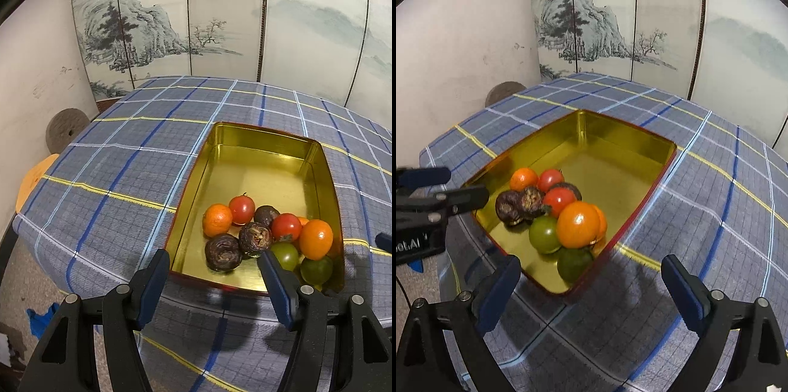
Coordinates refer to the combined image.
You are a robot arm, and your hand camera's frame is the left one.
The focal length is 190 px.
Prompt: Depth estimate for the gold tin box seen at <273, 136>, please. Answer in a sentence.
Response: The gold tin box seen at <273, 136> appears at a camera distance of 10 in.

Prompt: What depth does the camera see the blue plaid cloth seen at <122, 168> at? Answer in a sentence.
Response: The image puts the blue plaid cloth seen at <122, 168> at a depth of 12 in.

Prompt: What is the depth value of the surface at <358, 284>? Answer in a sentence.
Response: The distance between the lens and the surface at <358, 284> is 6 in.

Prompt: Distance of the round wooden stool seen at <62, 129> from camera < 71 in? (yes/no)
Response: yes

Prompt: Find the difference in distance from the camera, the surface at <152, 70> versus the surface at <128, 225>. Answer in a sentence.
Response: Relative to the camera, the surface at <152, 70> is deeper than the surface at <128, 225> by 33 in.

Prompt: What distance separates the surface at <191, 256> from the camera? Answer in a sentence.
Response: The camera is separated from the surface at <191, 256> by 8 in.

